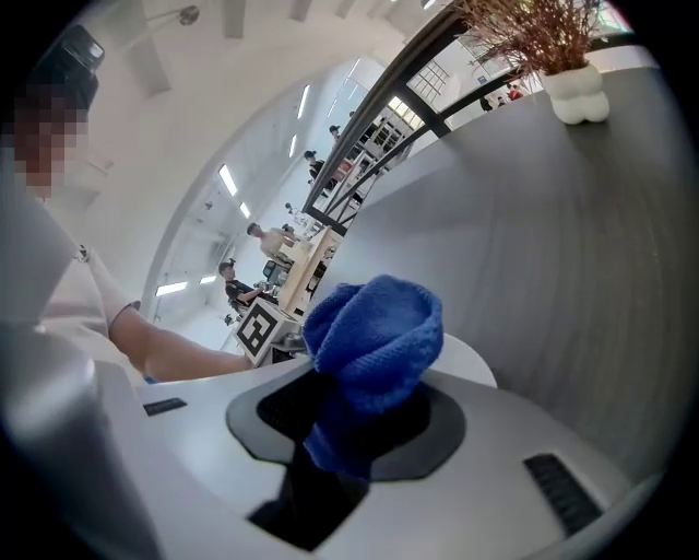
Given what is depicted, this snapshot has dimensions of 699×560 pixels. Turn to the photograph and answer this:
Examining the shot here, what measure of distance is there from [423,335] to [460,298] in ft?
0.54

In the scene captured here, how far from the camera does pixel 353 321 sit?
7.9 centimetres

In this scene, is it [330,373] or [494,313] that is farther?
[494,313]

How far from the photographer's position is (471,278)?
0.622 feet

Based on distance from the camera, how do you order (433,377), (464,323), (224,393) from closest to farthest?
(224,393) < (433,377) < (464,323)

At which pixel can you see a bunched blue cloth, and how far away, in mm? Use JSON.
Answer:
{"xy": [374, 341], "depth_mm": 75}

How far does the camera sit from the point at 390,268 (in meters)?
0.36

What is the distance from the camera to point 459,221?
245mm

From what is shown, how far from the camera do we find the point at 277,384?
0.06 m

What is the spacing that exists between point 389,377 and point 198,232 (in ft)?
19.28

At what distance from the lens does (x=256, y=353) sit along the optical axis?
0.563 ft

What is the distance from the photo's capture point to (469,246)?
0.21 m

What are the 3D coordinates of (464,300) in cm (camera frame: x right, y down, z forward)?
(14.7, 2.9, 18.5)

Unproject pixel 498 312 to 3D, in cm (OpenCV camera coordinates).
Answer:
(16.3, 3.8, 14.2)

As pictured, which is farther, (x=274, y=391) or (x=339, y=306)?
(x=339, y=306)

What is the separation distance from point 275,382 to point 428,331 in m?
0.07

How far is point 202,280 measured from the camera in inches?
171.67

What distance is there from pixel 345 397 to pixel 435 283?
21.8cm
